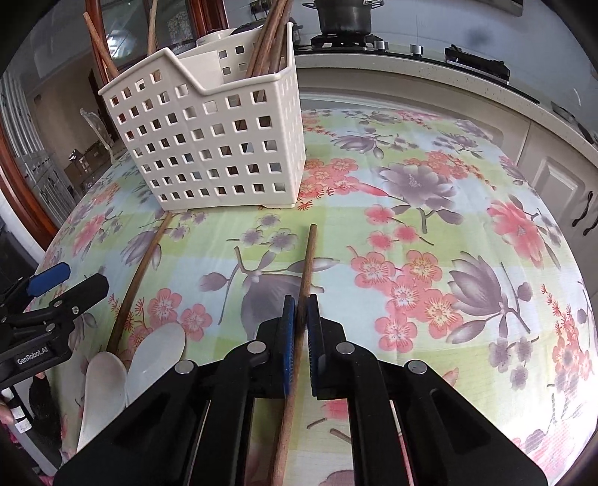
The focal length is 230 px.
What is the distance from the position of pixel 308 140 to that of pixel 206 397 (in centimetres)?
28.5

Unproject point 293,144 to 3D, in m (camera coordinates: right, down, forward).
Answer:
(-0.005, -0.078, 0.164)

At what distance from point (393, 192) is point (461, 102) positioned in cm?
42.7

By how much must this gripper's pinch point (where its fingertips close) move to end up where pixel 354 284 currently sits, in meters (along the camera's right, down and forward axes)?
(0.032, -0.013, 0.011)

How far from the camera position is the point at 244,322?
0.13m

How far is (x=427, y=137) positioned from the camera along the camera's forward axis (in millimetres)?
263

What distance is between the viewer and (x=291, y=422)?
0.09 meters

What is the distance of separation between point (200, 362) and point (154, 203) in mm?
207

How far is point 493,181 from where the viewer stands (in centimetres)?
19.3

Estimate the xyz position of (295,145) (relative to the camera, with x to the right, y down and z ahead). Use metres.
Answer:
(-0.004, -0.081, 0.172)

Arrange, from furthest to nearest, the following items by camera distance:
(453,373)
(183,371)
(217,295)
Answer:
(217,295)
(453,373)
(183,371)

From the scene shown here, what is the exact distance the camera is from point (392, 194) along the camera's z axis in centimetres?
18.9

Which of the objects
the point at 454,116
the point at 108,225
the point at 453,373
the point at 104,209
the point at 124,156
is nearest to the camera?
the point at 453,373

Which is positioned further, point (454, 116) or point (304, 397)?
point (454, 116)

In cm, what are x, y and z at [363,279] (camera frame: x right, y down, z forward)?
(4.0, 2.0, 14.1)

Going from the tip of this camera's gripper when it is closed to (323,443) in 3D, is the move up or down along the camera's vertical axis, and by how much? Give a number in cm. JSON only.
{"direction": "down", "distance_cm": 6.1}

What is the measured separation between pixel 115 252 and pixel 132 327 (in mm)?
106

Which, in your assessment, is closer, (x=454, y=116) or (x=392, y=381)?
(x=392, y=381)

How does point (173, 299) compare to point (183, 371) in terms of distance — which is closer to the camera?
point (183, 371)

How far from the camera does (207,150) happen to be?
15.3 centimetres

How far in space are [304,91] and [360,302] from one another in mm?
667

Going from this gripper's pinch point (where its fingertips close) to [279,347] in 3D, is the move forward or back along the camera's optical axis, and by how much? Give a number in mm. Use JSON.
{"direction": "back", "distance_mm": 49}

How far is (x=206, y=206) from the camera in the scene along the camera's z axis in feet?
0.65

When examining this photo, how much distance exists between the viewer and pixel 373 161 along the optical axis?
8.91 inches

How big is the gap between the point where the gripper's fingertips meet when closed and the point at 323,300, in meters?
0.01

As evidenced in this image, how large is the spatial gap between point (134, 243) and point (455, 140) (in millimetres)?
434

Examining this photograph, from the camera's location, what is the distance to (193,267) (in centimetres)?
16.4
